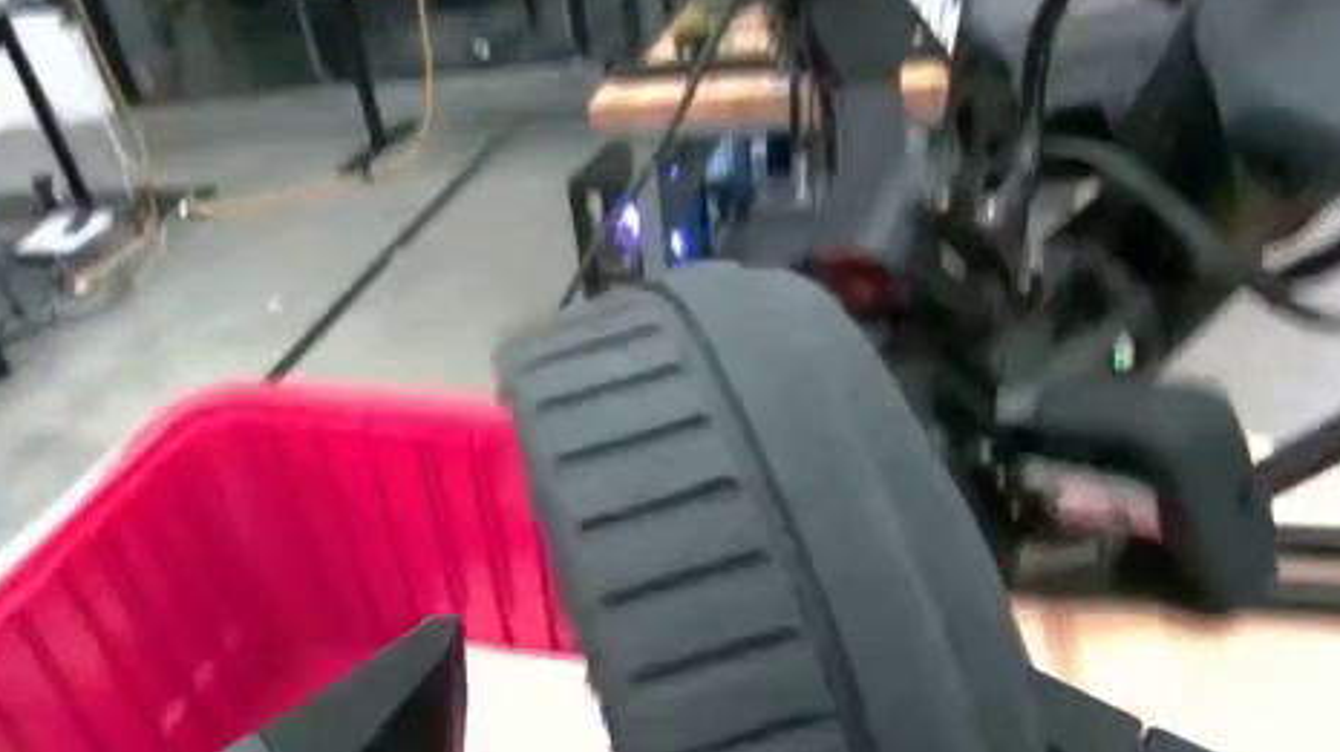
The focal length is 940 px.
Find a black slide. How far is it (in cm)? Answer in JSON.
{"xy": [750, 511], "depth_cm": 6.6}
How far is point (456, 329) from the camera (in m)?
2.992
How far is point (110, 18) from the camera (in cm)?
491.3
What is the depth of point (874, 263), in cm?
26.4
